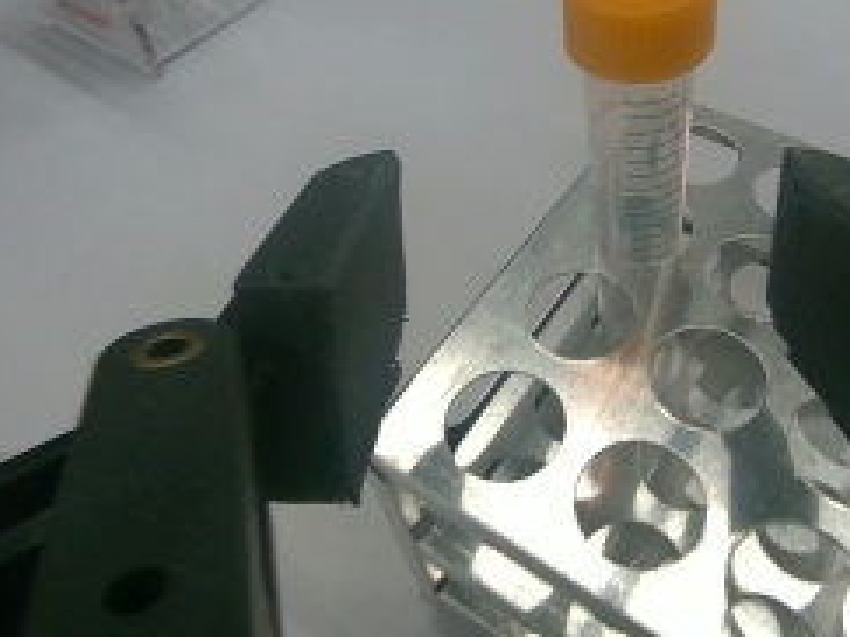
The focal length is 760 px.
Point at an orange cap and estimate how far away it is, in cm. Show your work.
Pixel: (641, 5)
Edges: (564, 8), (715, 8)
Span in the image = 715 - 564 = 151 px
Physical span: about 2.0 cm
Distance from the camera = focal length * physical span / span in the image = 760 * 2.0 / 151 = 10.1 cm
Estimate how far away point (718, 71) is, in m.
0.29
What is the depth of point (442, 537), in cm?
13.6
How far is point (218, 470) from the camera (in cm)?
5.7
